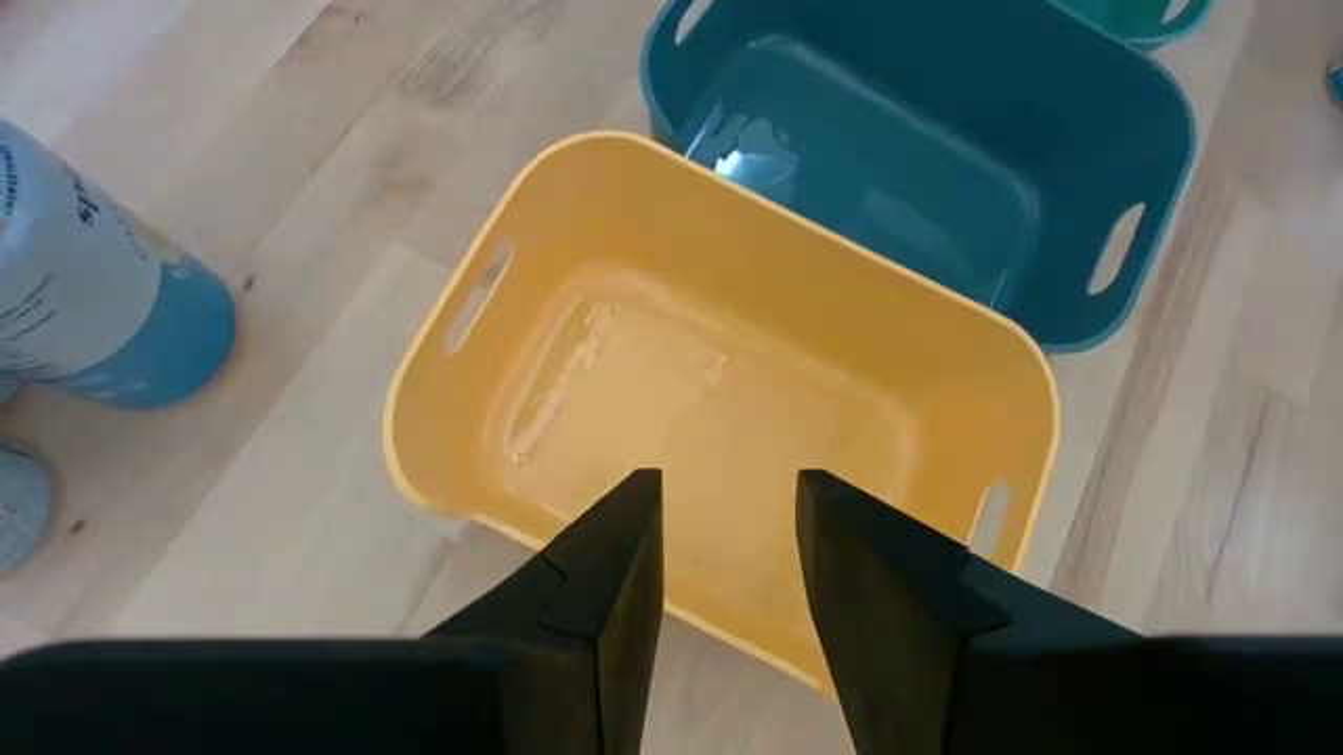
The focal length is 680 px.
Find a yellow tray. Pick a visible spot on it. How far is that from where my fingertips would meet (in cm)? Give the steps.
Where the fingertips would meet: pixel (740, 503), depth ~ 11.0 cm
Yellow tray: pixel (668, 332), depth ~ 30.5 cm
Forward = object depth - fingertip depth = 30.5 - 11.0 = 19.5 cm
Right of the fingertips ~ -1.4 cm
Down from the fingertips ~ -4.2 cm
Total distance = sqrt(forward**2 + right**2 + down**2) = sqrt(19.5**2 + (-1.4)**2 + (-4.2)**2) = 20.0 cm
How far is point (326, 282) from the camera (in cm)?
29.1
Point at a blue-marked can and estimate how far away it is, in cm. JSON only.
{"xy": [114, 305], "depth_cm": 20.7}
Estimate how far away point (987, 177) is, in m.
0.343
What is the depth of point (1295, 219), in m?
0.366
